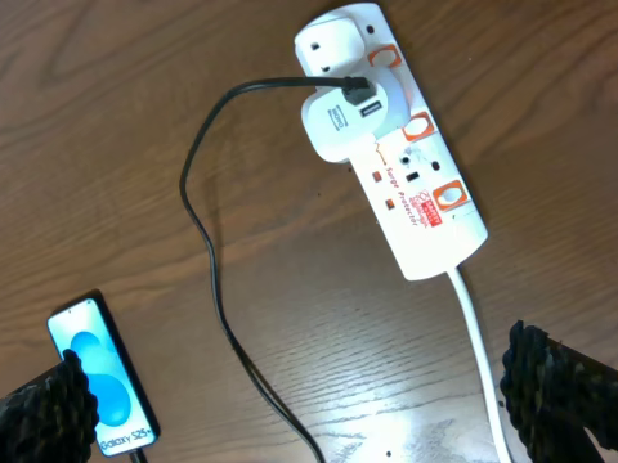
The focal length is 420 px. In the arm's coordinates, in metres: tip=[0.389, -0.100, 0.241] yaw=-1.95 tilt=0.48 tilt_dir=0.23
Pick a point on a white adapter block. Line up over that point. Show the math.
White adapter block: at (388, 140)
Where the gripper would land: (376, 262)
Error right in the picture ≈ 0.010 m
Error up in the picture ≈ 0.091 m
Picture right, in the arm's axes = (cos(yaw), sin(yaw)) = (cos(-1.95), sin(-1.95)) = (-0.370, -0.929)
Picture up, in the arm's axes = (-sin(yaw), cos(yaw)) = (0.929, -0.370)
Move = error right · picture right + error up · picture up = 0.010 · (-0.370, -0.929) + 0.091 · (0.929, -0.370) = (0.081, -0.043) m
Target = tip + move = (0.389, -0.100) + (0.081, -0.043) = (0.470, -0.143) m
Length of the move = √(0.081² + (-0.043)²) = 0.092 m
Already lined up (within 0.02 m)? 0.092 ≥ 0.02, so no
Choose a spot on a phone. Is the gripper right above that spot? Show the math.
Phone: at (79, 323)
Where the gripper would land: (376, 262)
Error right in the picture ≈ -0.293 m
Error up in the picture ≈ -0.073 m
Picture right, in the arm's axes = (cos(yaw), sin(yaw)) = (cos(-1.95), sin(-1.95)) = (-0.370, -0.929)
Picture up, in the arm's axes = (-sin(yaw), cos(yaw)) = (0.929, -0.370)
Move = error right · picture right + error up · picture up = -0.293 · (-0.370, -0.929) + (-0.073) · (0.929, -0.370) = (0.041, 0.299) m
Target = tip + move = (0.389, -0.100) + (0.041, 0.299) = (0.430, 0.199) m
Length of the move = √(0.041² + 0.299²) = 0.302 m
Lined up (within 0.02 m)? 0.302 ≥ 0.02, so no
